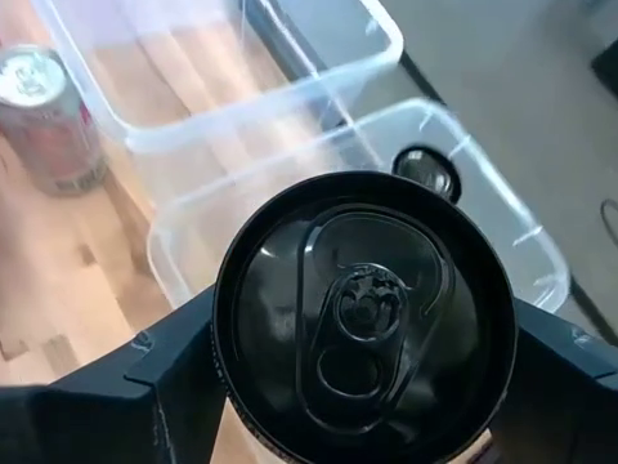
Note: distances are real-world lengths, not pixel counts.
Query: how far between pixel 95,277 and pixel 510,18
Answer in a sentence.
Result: distance from pixel 95,277 to pixel 510,18 is roughly 233.1 cm
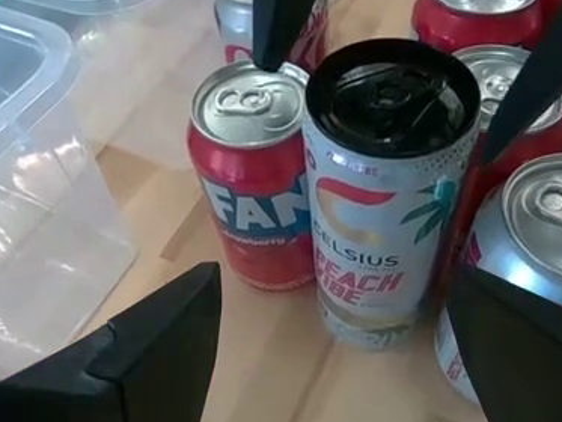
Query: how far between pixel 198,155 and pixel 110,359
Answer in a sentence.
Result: distance from pixel 198,155 to pixel 110,359 is roughly 14.4 cm
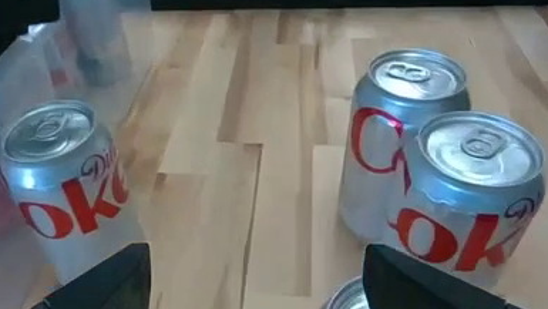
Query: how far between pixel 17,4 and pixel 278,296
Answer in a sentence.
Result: distance from pixel 17,4 to pixel 278,296 is roughly 22.4 cm
